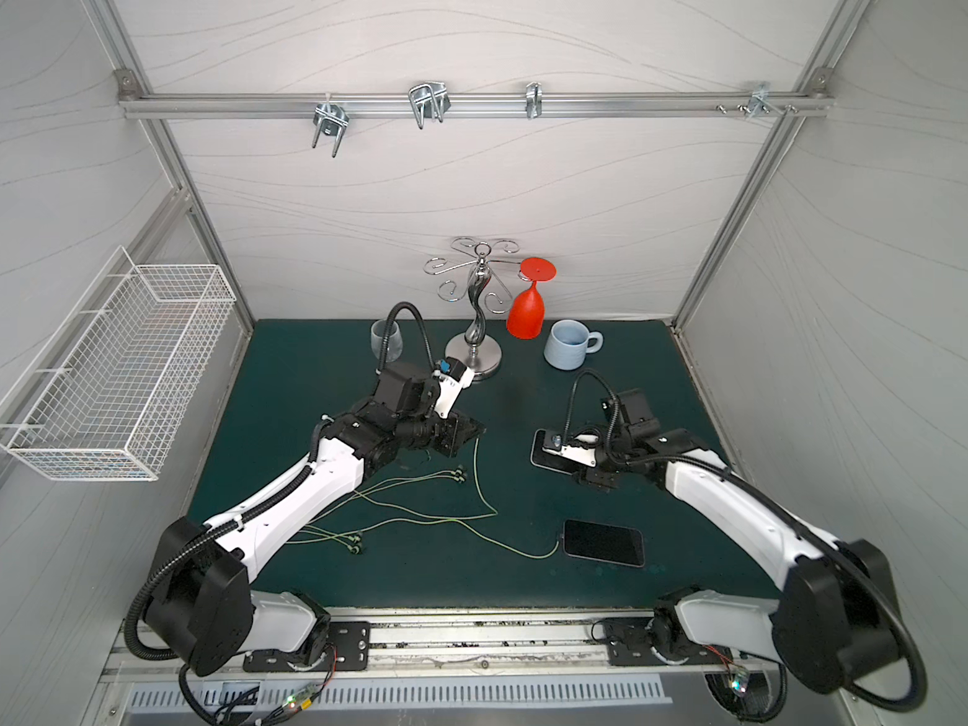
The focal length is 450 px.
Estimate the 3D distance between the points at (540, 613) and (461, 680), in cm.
17.0
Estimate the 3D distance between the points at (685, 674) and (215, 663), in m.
0.701
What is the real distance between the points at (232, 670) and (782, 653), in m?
0.776
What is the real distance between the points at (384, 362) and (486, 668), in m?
0.528
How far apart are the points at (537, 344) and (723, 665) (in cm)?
71.7
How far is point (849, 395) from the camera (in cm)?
76.2
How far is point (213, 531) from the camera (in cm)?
43.7
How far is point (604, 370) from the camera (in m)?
1.146
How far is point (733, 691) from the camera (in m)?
0.739
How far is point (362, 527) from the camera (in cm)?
87.9
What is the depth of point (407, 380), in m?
0.612
